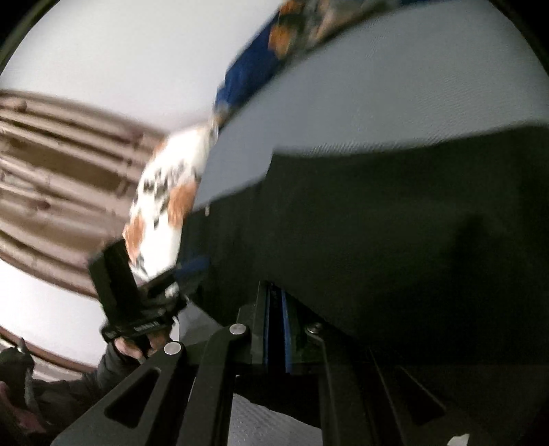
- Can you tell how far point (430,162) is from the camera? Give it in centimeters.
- 13.1 centimeters.
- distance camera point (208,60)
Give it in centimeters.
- 52.3 centimeters.
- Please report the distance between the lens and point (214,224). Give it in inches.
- 14.2 inches.
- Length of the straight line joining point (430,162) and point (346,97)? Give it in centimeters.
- 16.2 centimeters.
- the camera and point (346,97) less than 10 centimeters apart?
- No.
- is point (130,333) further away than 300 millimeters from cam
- No.
